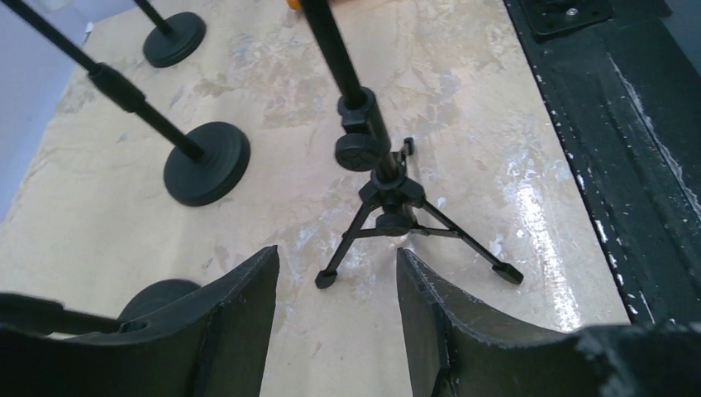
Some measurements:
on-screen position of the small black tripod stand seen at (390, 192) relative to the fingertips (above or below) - Above.
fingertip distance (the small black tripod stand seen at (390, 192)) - 8.4 cm.
